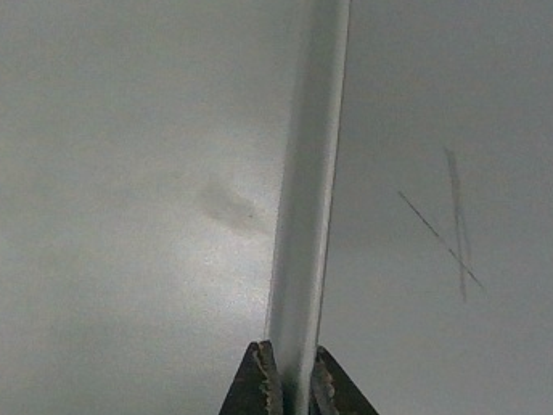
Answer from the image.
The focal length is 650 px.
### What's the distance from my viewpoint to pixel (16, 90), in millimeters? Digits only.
132

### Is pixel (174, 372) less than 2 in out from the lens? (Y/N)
N.

